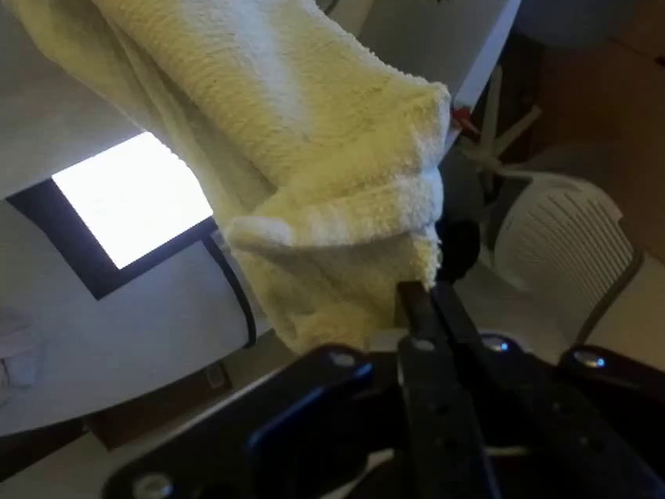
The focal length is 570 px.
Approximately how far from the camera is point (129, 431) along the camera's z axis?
2.03 metres

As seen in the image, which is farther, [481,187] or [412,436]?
[481,187]

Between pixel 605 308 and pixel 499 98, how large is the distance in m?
0.93

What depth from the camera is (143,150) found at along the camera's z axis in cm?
67.2

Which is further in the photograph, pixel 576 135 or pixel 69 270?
pixel 576 135

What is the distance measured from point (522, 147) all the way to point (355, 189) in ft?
7.30

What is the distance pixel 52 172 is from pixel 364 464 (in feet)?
1.57

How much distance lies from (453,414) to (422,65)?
2.121 feet

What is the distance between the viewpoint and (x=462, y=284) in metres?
2.06

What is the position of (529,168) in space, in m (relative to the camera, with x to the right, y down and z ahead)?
(0.617, -0.253, 1.808)

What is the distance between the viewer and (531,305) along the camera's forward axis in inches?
76.43

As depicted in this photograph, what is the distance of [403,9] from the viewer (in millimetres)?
711

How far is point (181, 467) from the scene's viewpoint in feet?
0.29

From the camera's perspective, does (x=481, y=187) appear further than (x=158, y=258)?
Yes

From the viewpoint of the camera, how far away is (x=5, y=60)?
1.845 ft

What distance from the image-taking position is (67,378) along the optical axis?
3.055 ft

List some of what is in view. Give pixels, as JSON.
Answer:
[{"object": "towel", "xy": [303, 111]}]

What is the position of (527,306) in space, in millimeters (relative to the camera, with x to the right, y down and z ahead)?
(652, 191, 1943)
